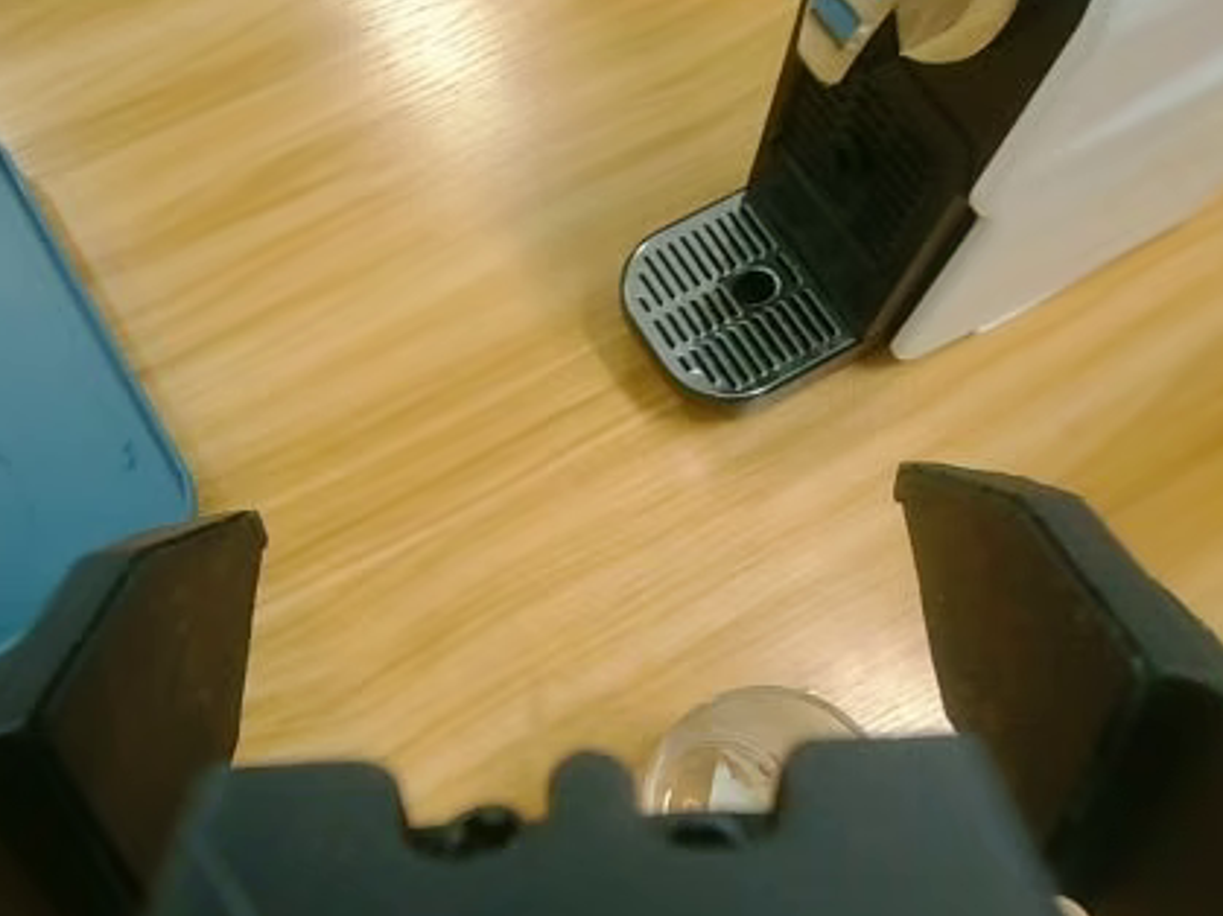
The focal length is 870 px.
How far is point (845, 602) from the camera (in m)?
0.34
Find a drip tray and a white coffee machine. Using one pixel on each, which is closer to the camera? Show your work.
Drip tray: at (728, 310), depth ≈ 35.1 cm
White coffee machine: at (1063, 24), depth ≈ 20.9 cm
Depths: 20.9 < 35.1
Answer: white coffee machine
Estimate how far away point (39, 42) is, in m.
0.41
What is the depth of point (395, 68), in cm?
40.8
